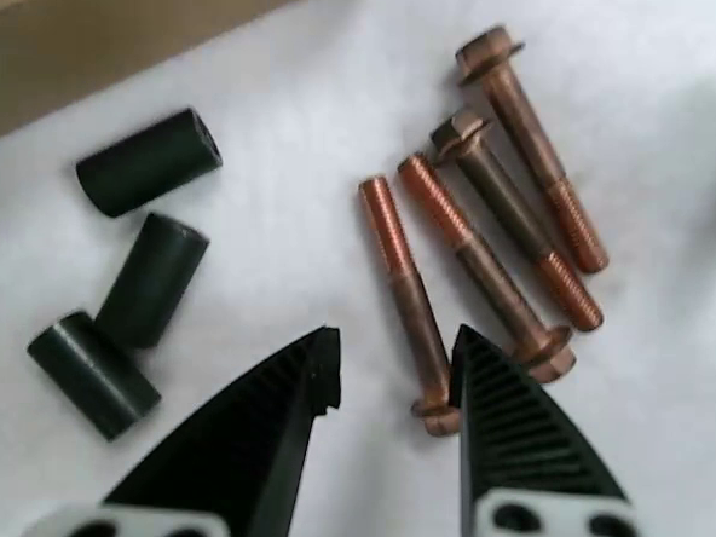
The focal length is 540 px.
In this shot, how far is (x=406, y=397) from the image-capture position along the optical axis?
0.17m

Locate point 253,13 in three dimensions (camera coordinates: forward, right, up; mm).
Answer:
(159, -30, 74)

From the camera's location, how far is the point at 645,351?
0.556 ft

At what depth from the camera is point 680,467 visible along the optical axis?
171mm

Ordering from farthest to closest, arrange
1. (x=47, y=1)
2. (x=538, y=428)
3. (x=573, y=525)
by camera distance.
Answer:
(x=47, y=1), (x=538, y=428), (x=573, y=525)

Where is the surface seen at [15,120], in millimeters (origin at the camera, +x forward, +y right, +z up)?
(158, -98, 42)

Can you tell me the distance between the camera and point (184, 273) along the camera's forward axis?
15.1 centimetres

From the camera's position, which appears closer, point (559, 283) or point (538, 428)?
point (538, 428)

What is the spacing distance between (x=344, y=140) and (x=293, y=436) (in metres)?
0.09

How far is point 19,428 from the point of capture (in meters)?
0.17

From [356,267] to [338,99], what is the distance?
5.1 centimetres

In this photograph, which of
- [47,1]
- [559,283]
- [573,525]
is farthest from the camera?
[559,283]

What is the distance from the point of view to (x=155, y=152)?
14.8 cm

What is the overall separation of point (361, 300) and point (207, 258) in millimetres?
48

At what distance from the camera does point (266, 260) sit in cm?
16.6

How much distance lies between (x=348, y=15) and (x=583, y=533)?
148 mm

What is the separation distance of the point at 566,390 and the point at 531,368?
0.02m

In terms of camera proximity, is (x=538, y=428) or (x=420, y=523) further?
(x=420, y=523)

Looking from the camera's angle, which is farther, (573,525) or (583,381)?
(583,381)

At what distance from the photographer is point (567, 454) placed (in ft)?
0.29

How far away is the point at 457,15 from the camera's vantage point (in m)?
0.17

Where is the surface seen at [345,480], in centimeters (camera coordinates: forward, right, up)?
(16.8, -0.4, -6.5)

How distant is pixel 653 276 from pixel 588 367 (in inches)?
1.37
